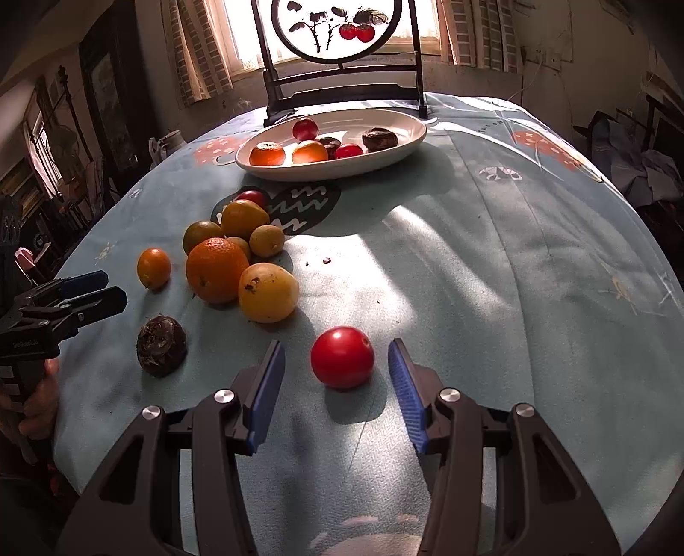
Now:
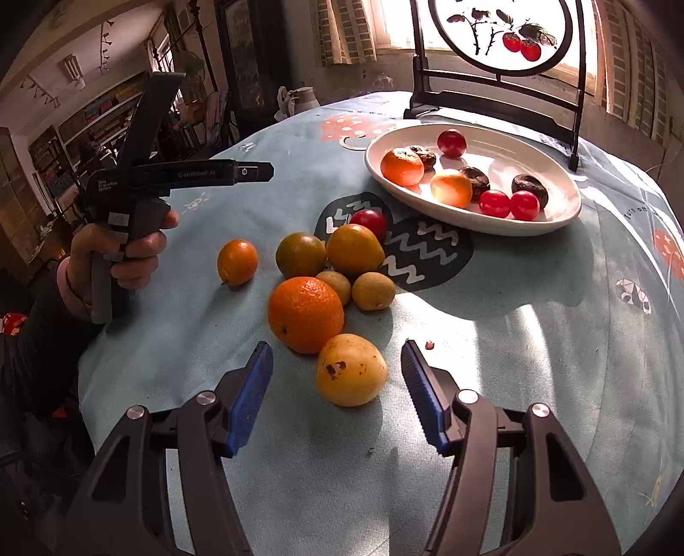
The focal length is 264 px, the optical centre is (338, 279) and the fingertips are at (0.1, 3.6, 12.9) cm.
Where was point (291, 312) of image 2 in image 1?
[205, 266]
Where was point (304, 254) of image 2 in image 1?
[205, 235]
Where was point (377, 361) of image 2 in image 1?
[284, 272]
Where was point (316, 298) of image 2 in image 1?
[223, 249]
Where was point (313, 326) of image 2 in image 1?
[227, 272]
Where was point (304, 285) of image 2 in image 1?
[210, 243]
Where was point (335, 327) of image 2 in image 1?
[243, 266]
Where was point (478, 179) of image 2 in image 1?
[331, 143]
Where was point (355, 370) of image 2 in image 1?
[268, 279]
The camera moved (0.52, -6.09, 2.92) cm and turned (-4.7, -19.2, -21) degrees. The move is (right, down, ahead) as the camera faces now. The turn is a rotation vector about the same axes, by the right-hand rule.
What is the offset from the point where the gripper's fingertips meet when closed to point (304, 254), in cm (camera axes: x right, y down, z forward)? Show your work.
Match in image 1: (205, 235)
Lens distortion: too large to triangulate
Depth by eye ≈ 18.3 cm
Right of the camera = (x - centre x) * depth / focal length = (304 - 338) * 18.3 / 264 = -2.4 cm
Down from the camera = (y - centre y) * depth / focal length = (254 - 279) * 18.3 / 264 = -1.7 cm
From the fingertips = (right, down, depth) - fingertips = (-2.4, -1.7, 18.3) - (0.1, 3.6, 12.9) = (-2.5, -5.3, 5.4) cm
Would closing now pinch that exact spot? no
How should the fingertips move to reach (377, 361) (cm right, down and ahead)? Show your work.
Match in image 1: (284, 272)
Lens distortion: small
Corrected for the turn = (284, 272) rotated by (4.7, 19.2, 21) degrees = (382, 248)
Disparity in y = 248 - 361 = -113 px
Pixels from centre = 248 - 279 = -31 px
Depth = (focal length * move down - pixels from centre * move ahead) / disparity = (264 * (-6.09) - (-31) * 2.92) / (-113) = (-1607.76 - (-90.52)) / (-113) = -1517.24 / (-113) = 13.4 cm
Right of the camera ≈ 2.1 cm
Down from the camera ≈ 4.4 cm
From the fingertips = (right, down, depth) - fingertips = (2.1, 4.4, 13.4) - (0.1, 3.6, 12.9) = (2.0, 0.8, 0.5) cm
Would closing now pinch that exact spot? yes
